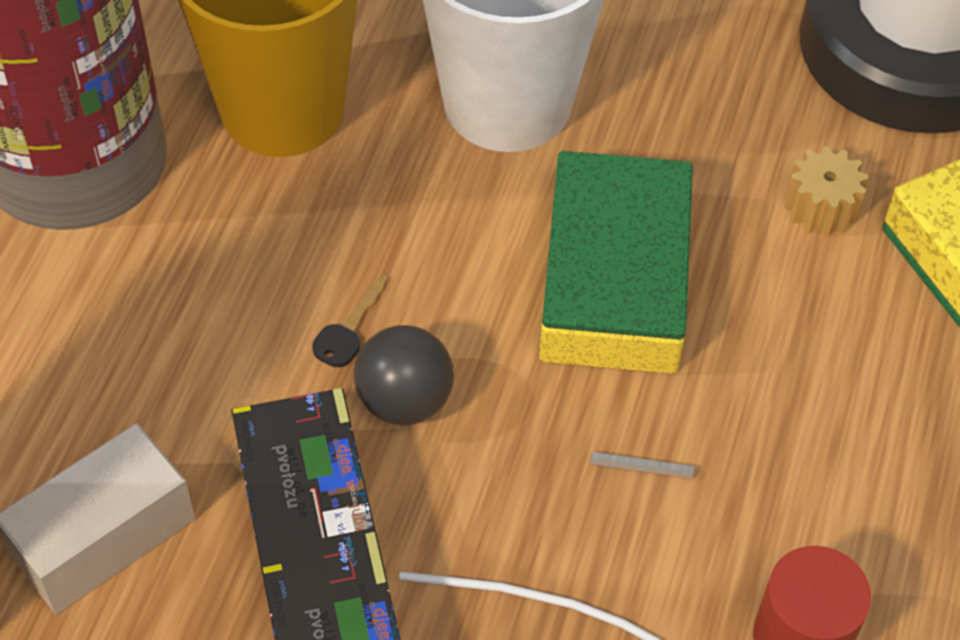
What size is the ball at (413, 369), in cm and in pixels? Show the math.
Actual span: about 4.2 cm
Opposite edges: (359, 397), (448, 352)
Span in the image = sqrt((448 - 359)^2 + (397 - 352)^2) = 100 px
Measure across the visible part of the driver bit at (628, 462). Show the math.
Actual span: about 4.3 cm
Opposite edges: (591, 457), (693, 472)
Span in the image = sqrt((693 - 591)^2 + (472 - 457)^2) = 103 px
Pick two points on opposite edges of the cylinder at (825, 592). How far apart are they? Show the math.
Actual span: about 4.0 cm
Opposite edges: (765, 592), (870, 592)
Span in the image = 870 - 765 = 105 px
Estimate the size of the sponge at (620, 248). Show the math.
Actual span: about 9.9 cm
Opposite edges: (610, 367), (629, 156)
Span in the image = sqrt((629 - 610)^2 + (367 - 156)^2) = 212 px
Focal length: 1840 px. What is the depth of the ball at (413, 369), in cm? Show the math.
Depth = focal length * actual span / span in the image = 1840 * 4.2 / 100 = 77.3 cm
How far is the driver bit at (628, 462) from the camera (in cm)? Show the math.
Depth = focal length * actual span / span in the image = 1840 * 4.3 / 103 = 76.8 cm
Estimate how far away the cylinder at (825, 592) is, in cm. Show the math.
Depth = focal length * actual span / span in the image = 1840 * 4.0 / 105 = 70.1 cm
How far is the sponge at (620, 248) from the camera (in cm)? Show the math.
Depth = focal length * actual span / span in the image = 1840 * 9.9 / 212 = 85.9 cm
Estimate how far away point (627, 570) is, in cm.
75.7
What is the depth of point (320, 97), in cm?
84.2
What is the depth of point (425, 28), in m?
0.92
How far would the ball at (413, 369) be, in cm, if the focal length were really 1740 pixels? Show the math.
Depth = focal length * actual span / span in the image = 1740 * 4.2 / 100 = 73.1 cm
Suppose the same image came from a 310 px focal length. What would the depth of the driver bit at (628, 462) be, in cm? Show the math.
Depth = focal length * actual span / span in the image = 310 * 4.3 / 103 = 12.9 cm
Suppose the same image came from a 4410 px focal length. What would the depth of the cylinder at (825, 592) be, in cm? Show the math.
Depth = focal length * actual span / span in the image = 4410 * 4.0 / 105 = 168.0 cm
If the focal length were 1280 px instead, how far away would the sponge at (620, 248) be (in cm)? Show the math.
Depth = focal length * actual span / span in the image = 1280 * 9.9 / 212 = 59.8 cm
